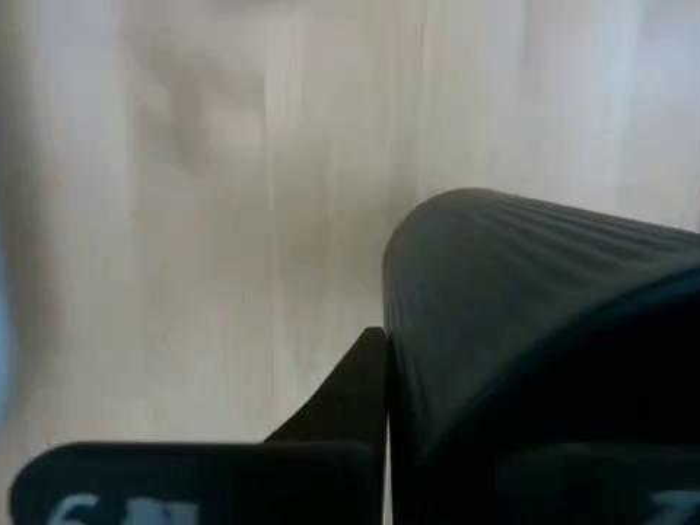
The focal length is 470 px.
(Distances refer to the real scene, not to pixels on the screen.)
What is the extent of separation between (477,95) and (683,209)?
10.8 centimetres

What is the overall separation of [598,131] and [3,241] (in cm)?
22.8

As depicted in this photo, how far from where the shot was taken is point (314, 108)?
170 millimetres

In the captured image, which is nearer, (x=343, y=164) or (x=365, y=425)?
(x=365, y=425)

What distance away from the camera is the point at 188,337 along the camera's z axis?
0.582ft

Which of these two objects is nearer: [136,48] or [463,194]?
[136,48]

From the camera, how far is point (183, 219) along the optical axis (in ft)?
0.55

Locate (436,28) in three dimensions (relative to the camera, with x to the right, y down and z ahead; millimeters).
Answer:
(32, -85, 173)

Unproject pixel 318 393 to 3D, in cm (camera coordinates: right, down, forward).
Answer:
(-0.5, 2.0, 7.2)

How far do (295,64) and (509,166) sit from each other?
0.299ft

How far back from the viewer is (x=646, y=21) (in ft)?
0.62

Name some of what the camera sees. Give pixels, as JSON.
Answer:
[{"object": "dark ribbed cup", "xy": [568, 321]}]

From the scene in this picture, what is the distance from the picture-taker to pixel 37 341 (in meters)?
0.17

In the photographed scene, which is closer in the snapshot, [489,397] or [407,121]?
[489,397]

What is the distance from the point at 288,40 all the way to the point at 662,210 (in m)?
0.17

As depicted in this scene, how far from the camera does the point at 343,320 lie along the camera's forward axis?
0.19 m

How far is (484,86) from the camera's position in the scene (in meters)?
0.18

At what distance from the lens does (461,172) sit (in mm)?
185
